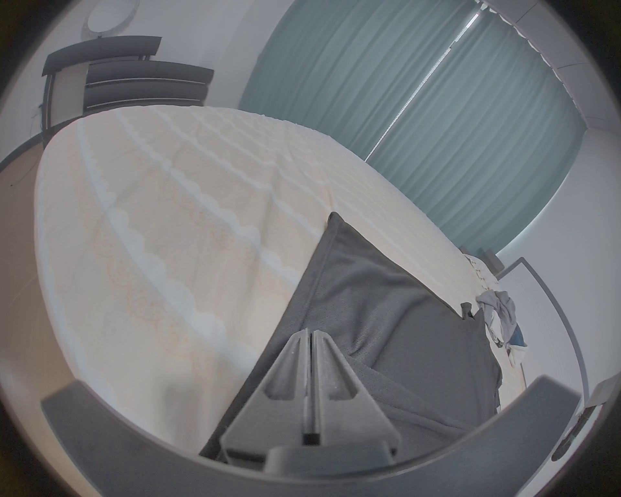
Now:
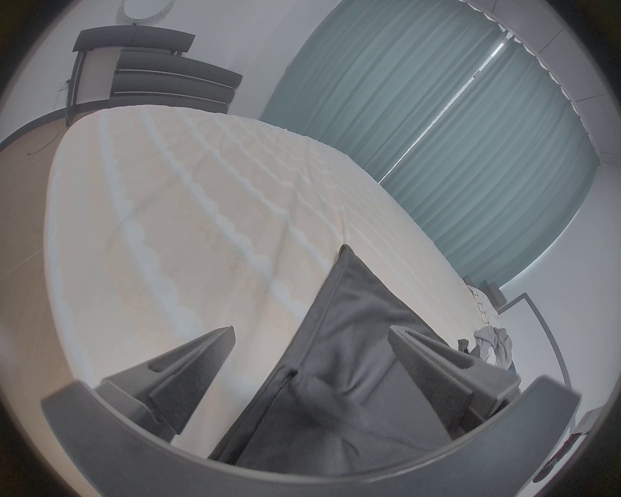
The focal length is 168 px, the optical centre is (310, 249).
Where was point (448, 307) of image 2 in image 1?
[447, 272]
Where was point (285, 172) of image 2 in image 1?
[266, 153]
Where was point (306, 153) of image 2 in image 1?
[286, 135]
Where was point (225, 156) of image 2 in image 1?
[203, 143]
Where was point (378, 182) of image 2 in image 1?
[364, 159]
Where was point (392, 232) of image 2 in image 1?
[382, 204]
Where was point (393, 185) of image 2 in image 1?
[379, 161]
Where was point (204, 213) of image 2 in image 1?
[187, 193]
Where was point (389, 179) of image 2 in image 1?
[374, 156]
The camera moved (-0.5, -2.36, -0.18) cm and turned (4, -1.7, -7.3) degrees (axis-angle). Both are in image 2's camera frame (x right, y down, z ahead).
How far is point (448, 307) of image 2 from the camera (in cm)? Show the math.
Match in image 1: (447, 272)
Lens distortion: too large to triangulate
Depth by eye ≈ 41.2 cm
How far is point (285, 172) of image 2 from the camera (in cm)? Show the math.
Match in image 1: (266, 153)
Lens distortion: too large to triangulate
Depth by eye ≈ 30.8 cm
